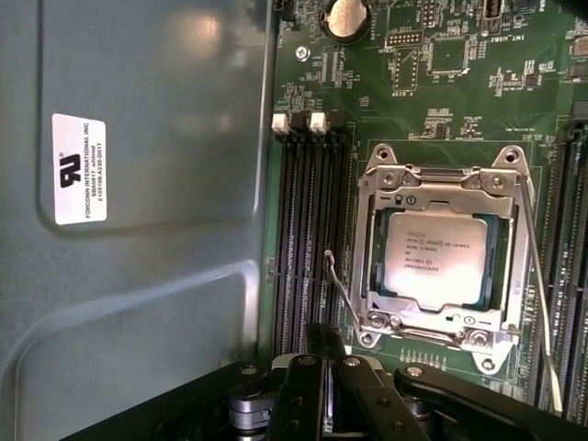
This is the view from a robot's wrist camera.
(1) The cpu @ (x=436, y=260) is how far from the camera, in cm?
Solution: 16.9 cm
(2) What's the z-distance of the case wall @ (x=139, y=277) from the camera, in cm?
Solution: 12.9 cm
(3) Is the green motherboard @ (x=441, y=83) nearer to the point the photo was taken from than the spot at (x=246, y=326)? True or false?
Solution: true
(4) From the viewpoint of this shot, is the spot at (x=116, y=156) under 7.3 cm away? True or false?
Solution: false
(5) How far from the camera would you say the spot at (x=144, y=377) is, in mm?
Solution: 145 mm
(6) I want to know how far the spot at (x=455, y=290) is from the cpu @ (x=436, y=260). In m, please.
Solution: 0.016 m
